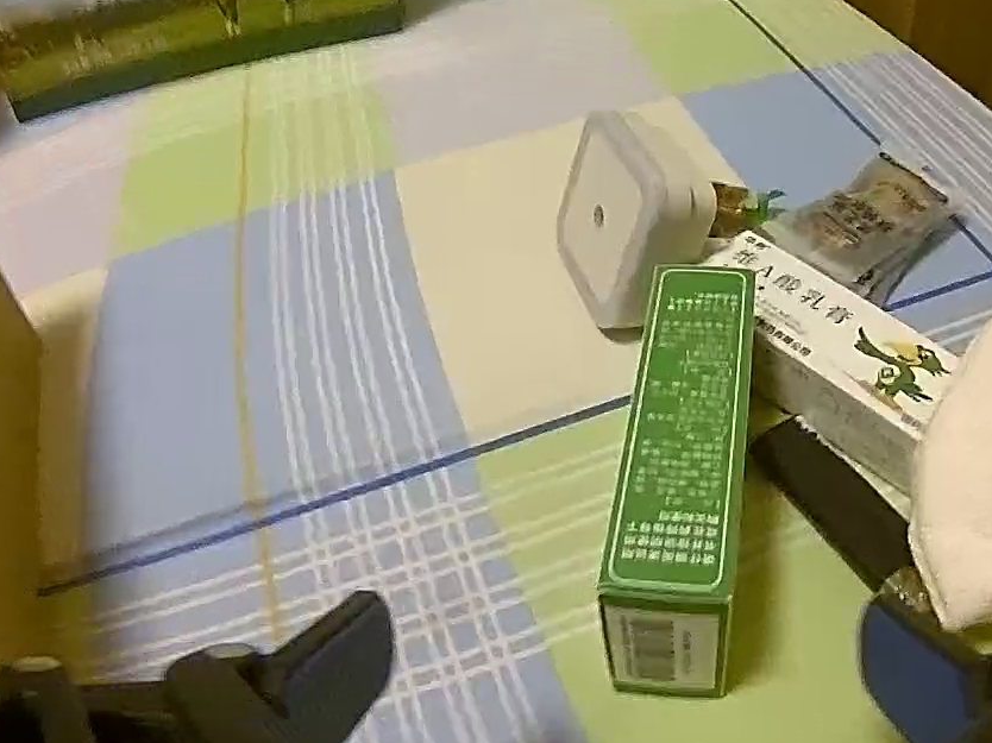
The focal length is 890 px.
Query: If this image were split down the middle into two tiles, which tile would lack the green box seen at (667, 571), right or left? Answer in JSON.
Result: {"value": "left"}
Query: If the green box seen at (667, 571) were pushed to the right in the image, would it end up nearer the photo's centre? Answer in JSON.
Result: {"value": "no"}
